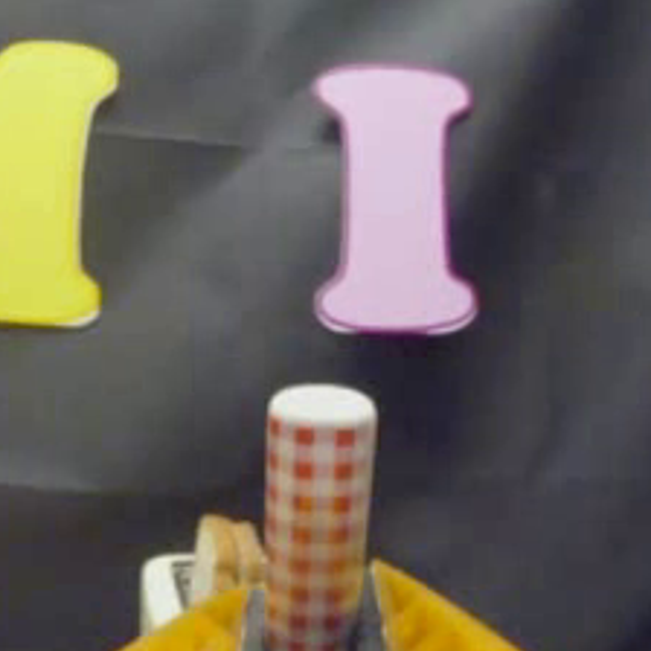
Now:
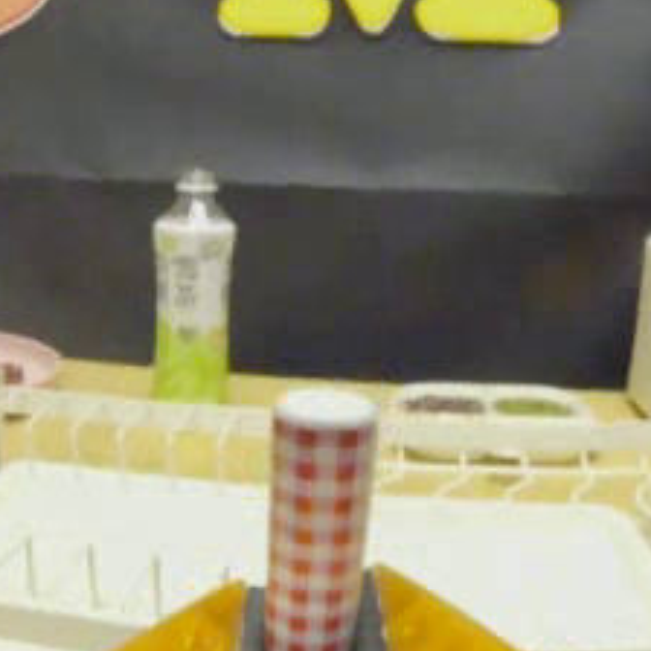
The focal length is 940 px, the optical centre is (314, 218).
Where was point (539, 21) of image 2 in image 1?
[76, 304]
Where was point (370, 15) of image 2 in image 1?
out of view
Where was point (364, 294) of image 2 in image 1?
out of view
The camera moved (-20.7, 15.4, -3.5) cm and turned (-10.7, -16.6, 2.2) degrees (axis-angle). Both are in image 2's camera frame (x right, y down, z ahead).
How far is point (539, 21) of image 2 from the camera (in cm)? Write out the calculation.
Match in image 1: (76, 304)
Lens distortion: too large to triangulate
Depth by eye ≈ 91.4 cm
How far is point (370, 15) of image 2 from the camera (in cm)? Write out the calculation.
Match in image 1: out of view, so can't triangulate
Depth by eye ≈ 92.1 cm
